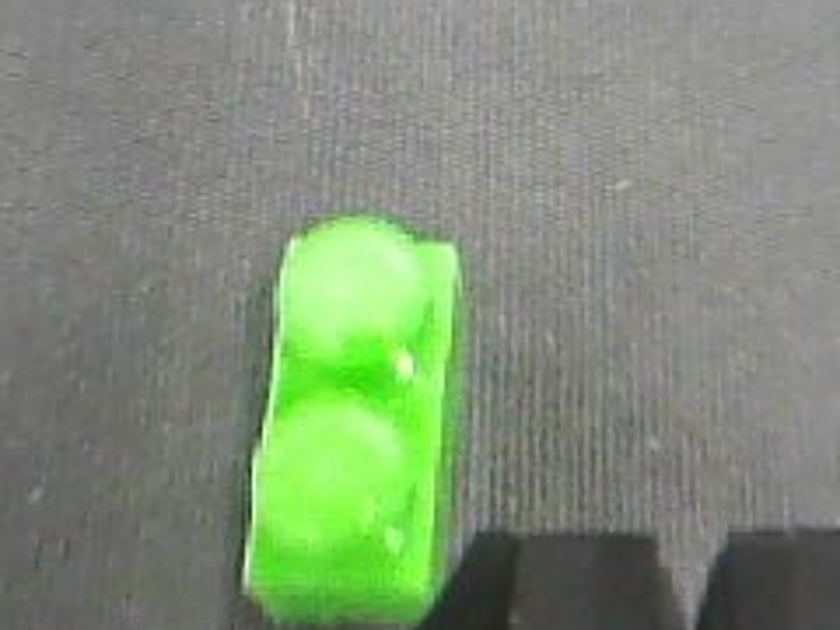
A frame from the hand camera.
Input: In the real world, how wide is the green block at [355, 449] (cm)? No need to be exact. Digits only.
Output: 3
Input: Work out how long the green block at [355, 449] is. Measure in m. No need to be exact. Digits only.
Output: 0.07
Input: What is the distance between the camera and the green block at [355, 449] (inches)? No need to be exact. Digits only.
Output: 12
